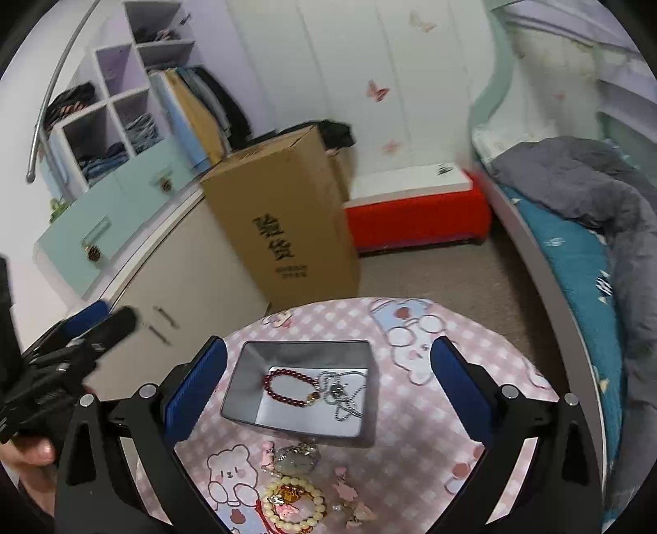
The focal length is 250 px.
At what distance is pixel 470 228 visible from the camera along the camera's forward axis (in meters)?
1.202

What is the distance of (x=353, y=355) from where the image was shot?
0.842 ft

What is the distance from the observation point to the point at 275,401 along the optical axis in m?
0.269

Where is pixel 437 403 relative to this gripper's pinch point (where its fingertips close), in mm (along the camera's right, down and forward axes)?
(112, 103, 87)

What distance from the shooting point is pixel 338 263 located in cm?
106.5

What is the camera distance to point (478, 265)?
118.5cm

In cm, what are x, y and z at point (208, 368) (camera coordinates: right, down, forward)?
(-4.7, 4.0, 8.7)

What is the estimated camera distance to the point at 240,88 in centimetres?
109.6

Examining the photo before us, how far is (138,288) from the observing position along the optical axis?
624mm

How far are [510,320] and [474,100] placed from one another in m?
1.168

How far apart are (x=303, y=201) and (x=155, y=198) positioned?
1.922 ft

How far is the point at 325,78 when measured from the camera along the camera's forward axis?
109.8 cm

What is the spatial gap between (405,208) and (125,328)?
1237 millimetres

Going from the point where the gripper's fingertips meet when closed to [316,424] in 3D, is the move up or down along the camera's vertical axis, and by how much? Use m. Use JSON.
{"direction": "down", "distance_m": 0.134}

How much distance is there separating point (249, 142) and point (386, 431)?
144.1cm

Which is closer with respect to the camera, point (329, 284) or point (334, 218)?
point (334, 218)

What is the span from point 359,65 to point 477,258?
1.224 m

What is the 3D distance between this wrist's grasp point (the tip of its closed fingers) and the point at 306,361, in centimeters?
17.9

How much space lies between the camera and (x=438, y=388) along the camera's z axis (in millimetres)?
227

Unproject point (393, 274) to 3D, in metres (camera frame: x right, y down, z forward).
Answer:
(0.357, 0.037, 1.345)

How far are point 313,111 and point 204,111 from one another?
617 mm

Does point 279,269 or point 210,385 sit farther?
point 279,269

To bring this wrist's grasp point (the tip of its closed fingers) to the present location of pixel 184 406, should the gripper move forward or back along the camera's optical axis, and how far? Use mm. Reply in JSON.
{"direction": "back", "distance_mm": 63}

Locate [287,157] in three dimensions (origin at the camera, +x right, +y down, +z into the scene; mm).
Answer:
(-127, -347, 747)

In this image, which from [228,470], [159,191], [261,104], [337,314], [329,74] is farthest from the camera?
[261,104]

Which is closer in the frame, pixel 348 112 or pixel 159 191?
pixel 159 191

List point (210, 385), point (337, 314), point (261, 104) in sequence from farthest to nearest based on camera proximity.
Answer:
1. point (261, 104)
2. point (337, 314)
3. point (210, 385)
